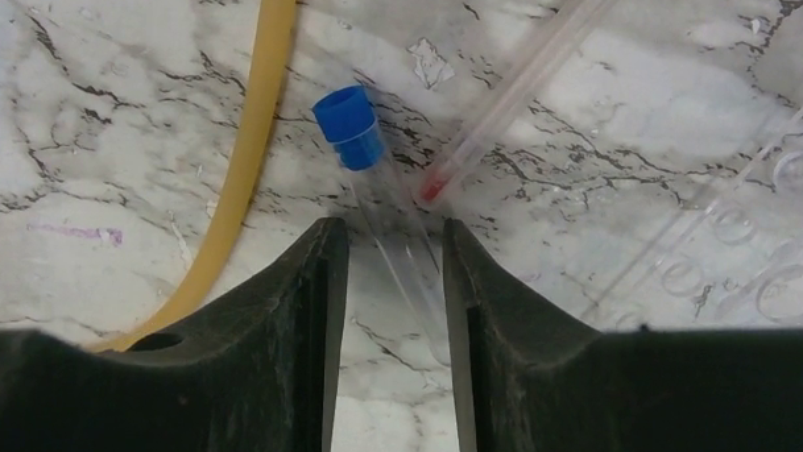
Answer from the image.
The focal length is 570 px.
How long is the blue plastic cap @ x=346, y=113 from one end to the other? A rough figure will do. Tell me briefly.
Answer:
Approximately 2 cm.
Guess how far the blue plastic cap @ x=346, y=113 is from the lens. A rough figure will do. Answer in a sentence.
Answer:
I'd say 13 cm.
